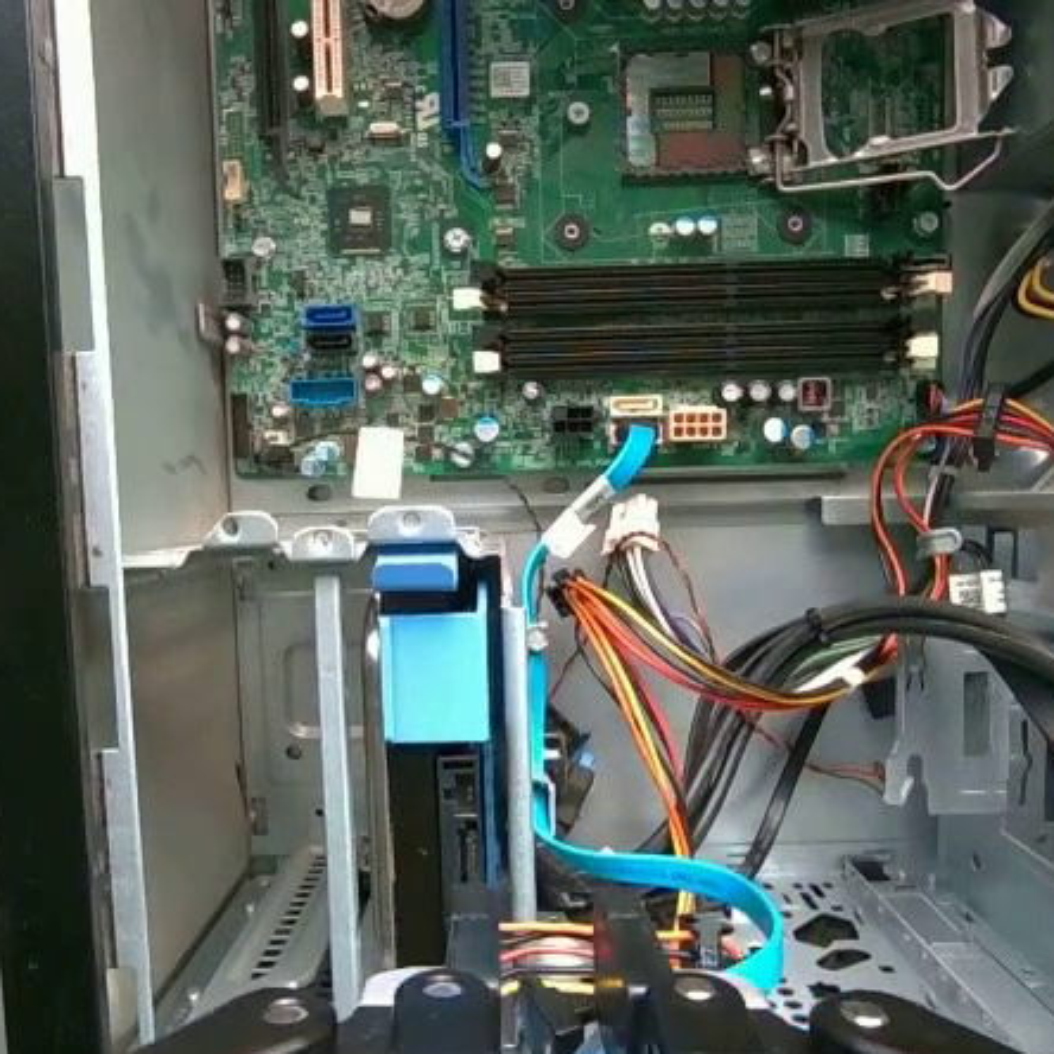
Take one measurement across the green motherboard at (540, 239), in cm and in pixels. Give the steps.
Physical size ≈ 24.6 cm
Edge pixels: (221, 239), (941, 239)
Size in pixels = 941 - 221 = 720 px
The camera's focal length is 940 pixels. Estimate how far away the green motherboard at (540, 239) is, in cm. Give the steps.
Depth = focal length * physical size / size in pixels = 940 * 24.6 / 720 = 32.1 cm
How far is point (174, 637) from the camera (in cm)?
27.7
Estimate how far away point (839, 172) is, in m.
0.310
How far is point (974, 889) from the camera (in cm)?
31.0
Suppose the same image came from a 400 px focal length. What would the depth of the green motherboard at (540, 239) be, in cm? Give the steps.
Depth = focal length * physical size / size in pixels = 400 * 24.6 / 720 = 13.7 cm
